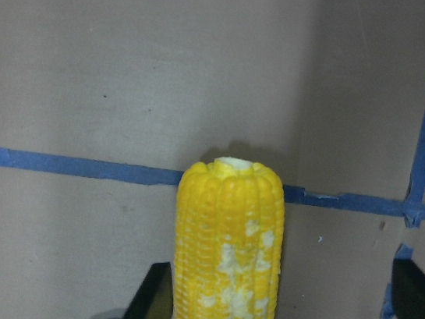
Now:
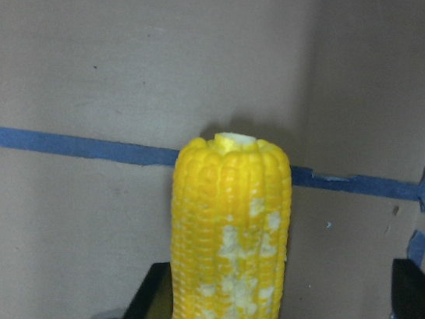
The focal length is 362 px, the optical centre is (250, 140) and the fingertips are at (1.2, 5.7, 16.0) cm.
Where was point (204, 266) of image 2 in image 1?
[205, 280]
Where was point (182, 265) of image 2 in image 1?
[184, 279]
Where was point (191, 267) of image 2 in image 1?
[193, 280]
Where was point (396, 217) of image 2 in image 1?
[383, 232]
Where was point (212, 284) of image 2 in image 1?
[212, 296]
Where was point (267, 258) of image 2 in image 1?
[261, 272]
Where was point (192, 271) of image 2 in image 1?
[193, 284]
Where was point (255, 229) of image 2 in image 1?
[250, 246]
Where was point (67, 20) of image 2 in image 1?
[79, 54]
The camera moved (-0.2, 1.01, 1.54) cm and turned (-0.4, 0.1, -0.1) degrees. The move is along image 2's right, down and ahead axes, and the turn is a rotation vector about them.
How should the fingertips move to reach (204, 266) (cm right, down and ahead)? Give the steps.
Same point in image 1: (205, 280)
Lens distortion: small
With the camera's turn undone = (205, 280) rotated by (0.4, -0.1, 0.1) degrees = (204, 277)
Disparity in y = 277 - 266 = 11 px
Pixels from centre = 277 - 140 = 137 px
Depth = (focal length * move down - pixels from centre * move ahead) / disparity = (362 * 1.01 - 137 * 1.54) / 11 = (365.62 - 210.98) / 11 = 154.64 / 11 = 14.1 cm
Right of the camera = (x - centre x) * depth / focal length = (204 - 250) * 14.1 / 362 = -1.8 cm
Down from the camera = (y - centre y) * depth / focal length = (266 - 140) * 14.1 / 362 = 4.9 cm
Offset = (right, down, depth) - fingertips = (-1.8, 4.9, 14.1) - (1.2, 5.7, 16.0) = (-3.0, -0.8, -1.9) cm
Would the fingertips close on that exact spot? maybe
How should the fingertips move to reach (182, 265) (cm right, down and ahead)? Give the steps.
Same point in image 1: (184, 279)
Lens distortion: small
With the camera's turn undone = (184, 279) rotated by (0.4, -0.1, 0.1) degrees = (183, 276)
Disparity in y = 276 - 265 = 11 px
Pixels from centre = 276 - 140 = 136 px
Depth = (focal length * move down - pixels from centre * move ahead) / disparity = (362 * 1.01 - 136 * 1.54) / 11 = (365.62 - 209.44) / 11 = 156.18 / 11 = 14.2 cm
Right of the camera = (x - centre x) * depth / focal length = (182 - 250) * 14.2 / 362 = -2.7 cm
Down from the camera = (y - centre y) * depth / focal length = (265 - 140) * 14.2 / 362 = 4.9 cm
Offset = (right, down, depth) - fingertips = (-2.7, 4.9, 14.2) - (1.2, 5.7, 16.0) = (-3.9, -0.8, -1.8) cm
Would the fingertips close on that exact spot? maybe
